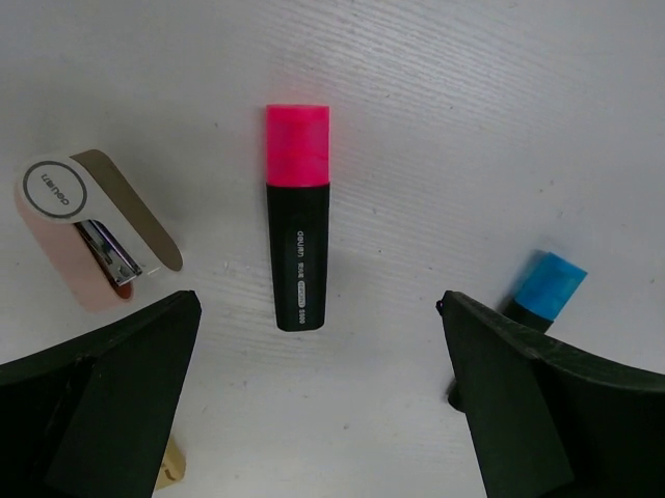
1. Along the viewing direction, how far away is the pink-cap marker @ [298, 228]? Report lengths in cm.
17.9 centimetres
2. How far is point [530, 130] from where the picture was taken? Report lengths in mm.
197 millimetres
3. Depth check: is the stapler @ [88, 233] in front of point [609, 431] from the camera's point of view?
no
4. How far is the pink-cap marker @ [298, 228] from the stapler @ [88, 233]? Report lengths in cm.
8.3 centimetres
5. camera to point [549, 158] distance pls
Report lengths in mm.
203 millimetres
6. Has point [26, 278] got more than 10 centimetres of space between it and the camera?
yes
